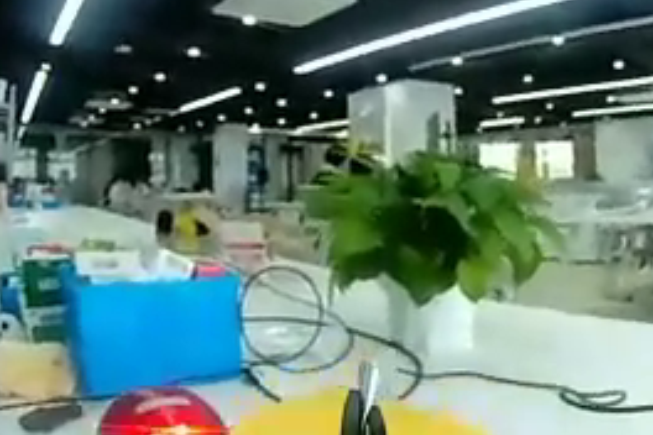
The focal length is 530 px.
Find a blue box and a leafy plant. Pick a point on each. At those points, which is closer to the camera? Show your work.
Blue box: pixel (137, 332), depth ~ 55.3 cm
Leafy plant: pixel (439, 221), depth ~ 70.2 cm
Comparison: 55.3 < 70.2
Closer to the camera: blue box
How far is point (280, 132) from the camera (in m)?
5.210
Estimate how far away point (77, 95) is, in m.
5.492
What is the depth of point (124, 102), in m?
5.378
